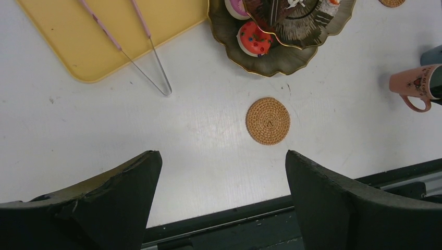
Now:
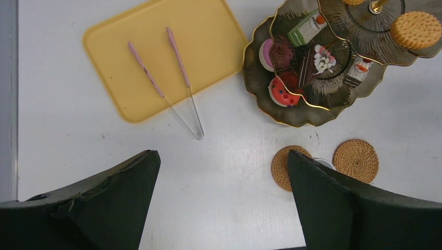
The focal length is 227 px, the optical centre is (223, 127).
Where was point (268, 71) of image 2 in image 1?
[235, 18]
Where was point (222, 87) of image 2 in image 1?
[187, 39]
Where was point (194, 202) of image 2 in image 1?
[167, 165]
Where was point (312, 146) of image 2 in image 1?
[285, 98]
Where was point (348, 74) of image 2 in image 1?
[320, 9]
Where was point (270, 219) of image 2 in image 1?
[248, 174]
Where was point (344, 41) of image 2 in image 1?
out of view
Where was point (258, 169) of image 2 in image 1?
[232, 124]
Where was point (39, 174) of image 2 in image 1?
out of view
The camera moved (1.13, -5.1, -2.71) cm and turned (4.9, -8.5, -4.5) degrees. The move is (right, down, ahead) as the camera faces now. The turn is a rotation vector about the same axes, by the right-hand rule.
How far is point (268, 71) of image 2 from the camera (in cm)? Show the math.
Match in image 1: (235, 18)
Lens distortion: small
Corrected for the turn = (235, 18) rotated by (-4.9, 8.5, 4.5) degrees = (276, 42)
Shift in y = 42 − 71 = -29 px
Pixels from centre = 42 − 127 = -85 px
Depth = (focal length × move down − pixels from centre × move ahead) / shift = (227 × (-5.1) − (-85) × (-2.71)) / (-29) = (-1157.7 − 230.35) / (-29) = -1388.05 / (-29) = 47.9 cm
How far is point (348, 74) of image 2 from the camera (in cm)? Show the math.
Match in image 1: (320, 9)
Lens distortion: small
Corrected for the turn = (320, 9) rotated by (-4.9, 8.5, 4.5) degrees = (367, 34)
Shift in y = 34 − 74 = -40 px
Pixels from centre = 34 − 127 = -93 px
Depth = (focal length × move down − pixels from centre × move ahead) / shift = (227 × (-5.1) − (-93) × (-2.71)) / (-40) = (-1157.7 − 252.03) / (-40) = -1409.73 / (-40) = 35.2 cm
